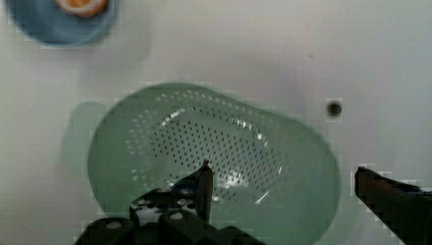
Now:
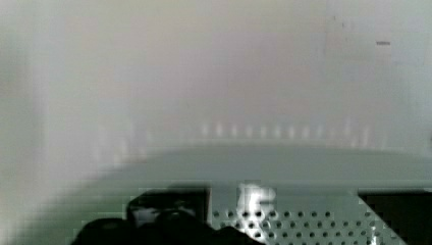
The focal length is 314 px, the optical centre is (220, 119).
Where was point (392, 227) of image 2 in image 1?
on the gripper
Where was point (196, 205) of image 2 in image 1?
on the gripper
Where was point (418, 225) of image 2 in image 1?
on the gripper
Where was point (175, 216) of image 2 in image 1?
on the gripper
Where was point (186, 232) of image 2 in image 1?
on the gripper
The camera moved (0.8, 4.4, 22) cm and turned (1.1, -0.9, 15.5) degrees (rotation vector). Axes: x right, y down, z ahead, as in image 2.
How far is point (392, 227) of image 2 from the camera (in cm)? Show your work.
Match in image 1: it moves with the camera, so can't triangulate
Estimated depth: about 13.8 cm
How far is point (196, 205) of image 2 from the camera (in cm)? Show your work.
Match in image 1: it moves with the camera, so can't triangulate
Estimated depth: about 11.6 cm
